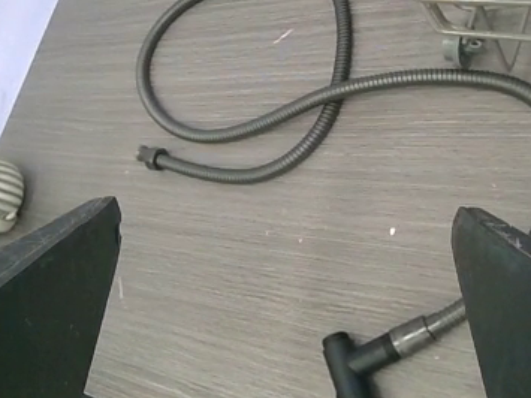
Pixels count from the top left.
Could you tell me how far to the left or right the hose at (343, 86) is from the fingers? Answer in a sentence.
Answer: Relative to the jaws, the side-to-side position of the hose at (343, 86) is 0.043 m right.
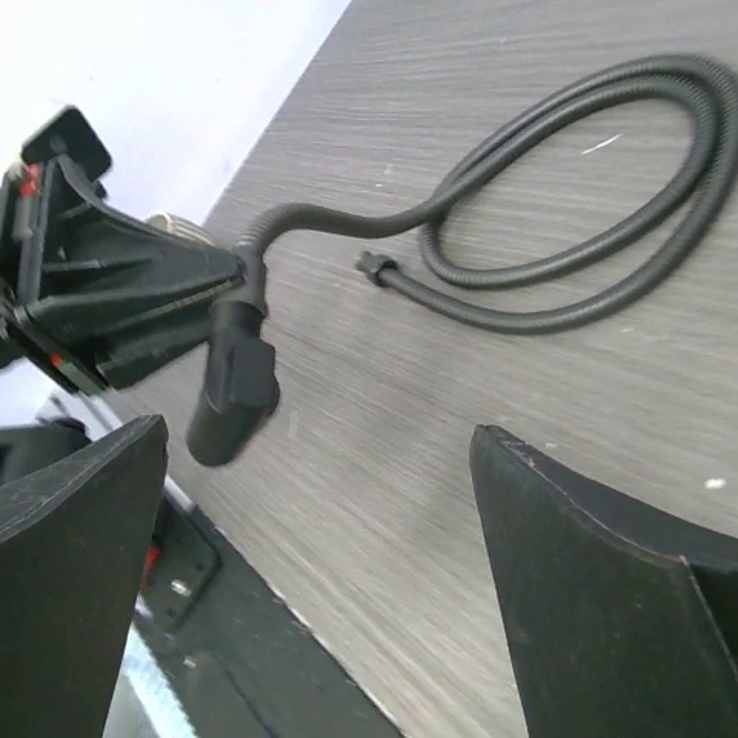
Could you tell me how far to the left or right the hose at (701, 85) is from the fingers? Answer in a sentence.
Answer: Relative to the jaws, the side-to-side position of the hose at (701, 85) is 0.230 m right.
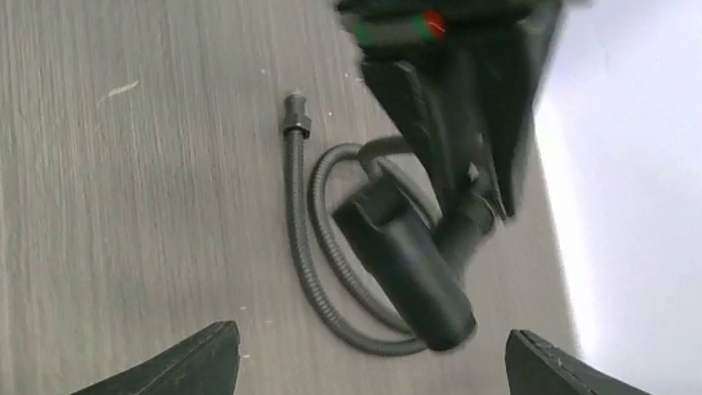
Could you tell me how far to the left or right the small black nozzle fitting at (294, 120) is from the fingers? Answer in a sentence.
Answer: Relative to the jaws, the side-to-side position of the small black nozzle fitting at (294, 120) is 0.067 m left.
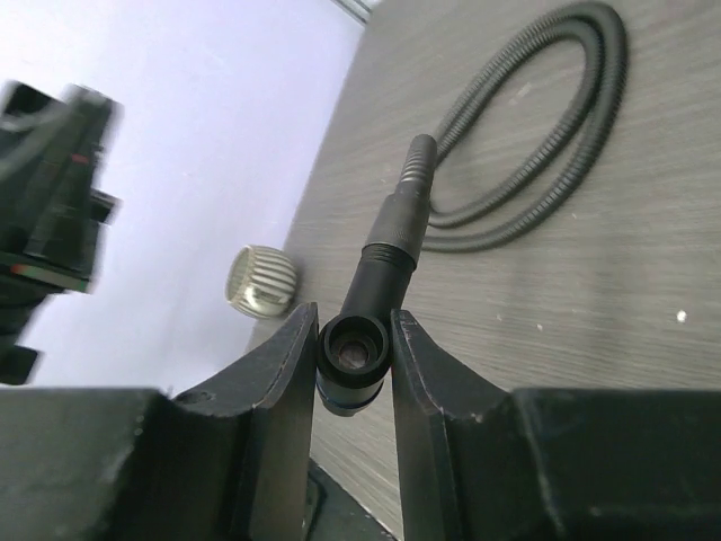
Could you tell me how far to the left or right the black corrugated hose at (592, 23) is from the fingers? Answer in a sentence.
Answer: Relative to the jaws, the side-to-side position of the black corrugated hose at (592, 23) is 0.175 m right.
